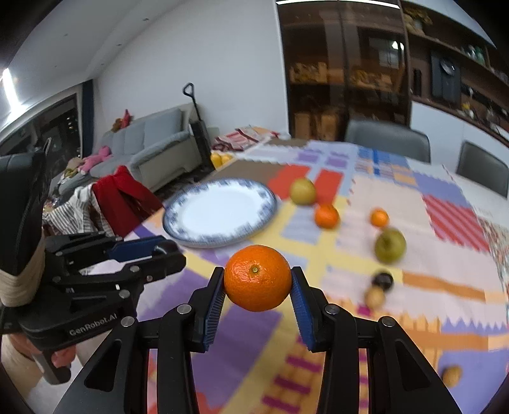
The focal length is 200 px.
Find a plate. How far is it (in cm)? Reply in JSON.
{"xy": [219, 217], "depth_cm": 35.2}
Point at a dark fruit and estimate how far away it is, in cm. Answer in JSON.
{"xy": [382, 280], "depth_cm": 19.0}
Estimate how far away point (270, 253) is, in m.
0.106
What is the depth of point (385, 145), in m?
0.590
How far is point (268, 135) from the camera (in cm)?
151.5
